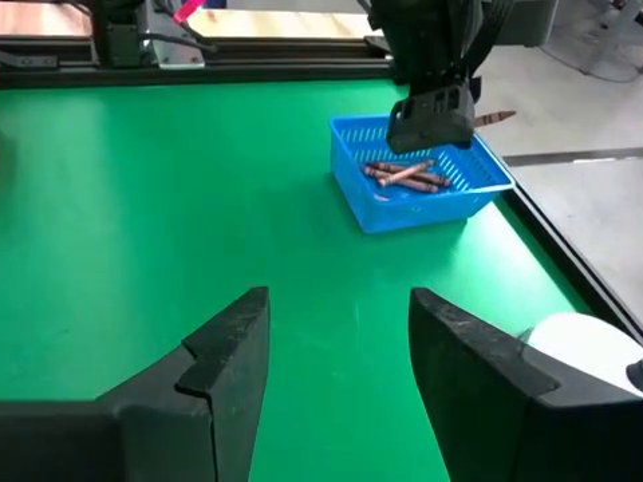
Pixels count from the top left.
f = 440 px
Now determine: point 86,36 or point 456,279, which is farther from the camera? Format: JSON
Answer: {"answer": "point 86,36"}
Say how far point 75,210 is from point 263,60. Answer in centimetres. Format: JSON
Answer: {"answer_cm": 29.6}
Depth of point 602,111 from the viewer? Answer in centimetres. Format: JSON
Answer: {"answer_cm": 250.7}
